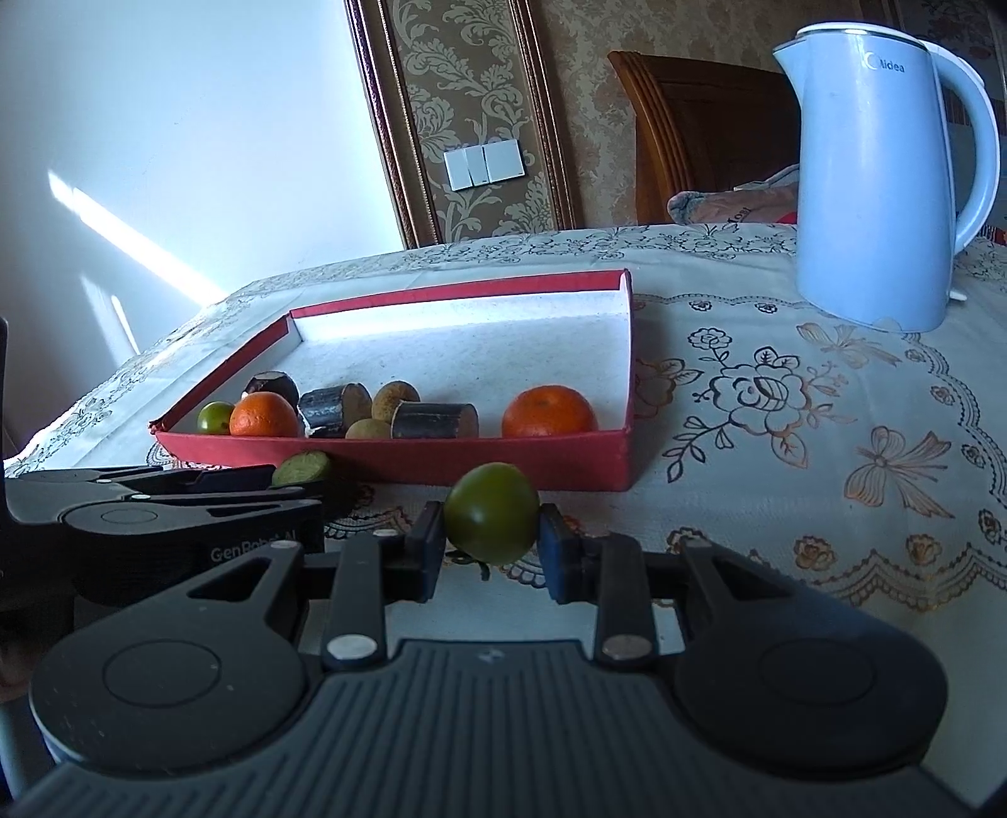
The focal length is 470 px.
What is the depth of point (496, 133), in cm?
92.2
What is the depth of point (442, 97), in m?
0.846
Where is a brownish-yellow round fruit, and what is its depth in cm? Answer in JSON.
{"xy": [400, 390], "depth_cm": 25.9}
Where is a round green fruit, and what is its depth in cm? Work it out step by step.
Location: (491, 509)
Endpoints: (487, 563), (494, 462)
Size in pixels = sqrt((494 - 487)**2 + (563 - 462)**2) = 101 px
Physical size ~ 3.1 cm
Depth = focal length * physical size / size in pixels = 470 * 3.1 / 101 = 14.4 cm
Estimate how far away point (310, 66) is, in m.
0.756
